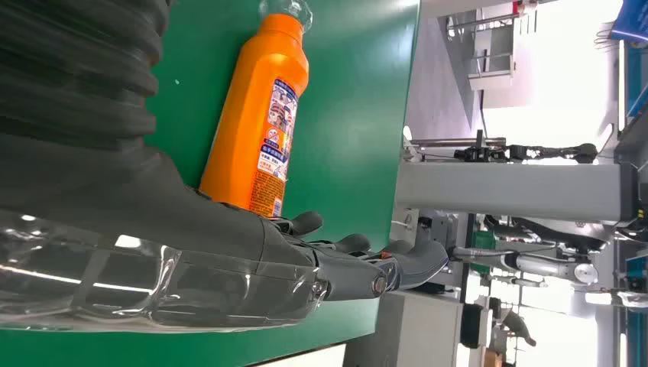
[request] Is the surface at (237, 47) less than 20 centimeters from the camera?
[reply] nope
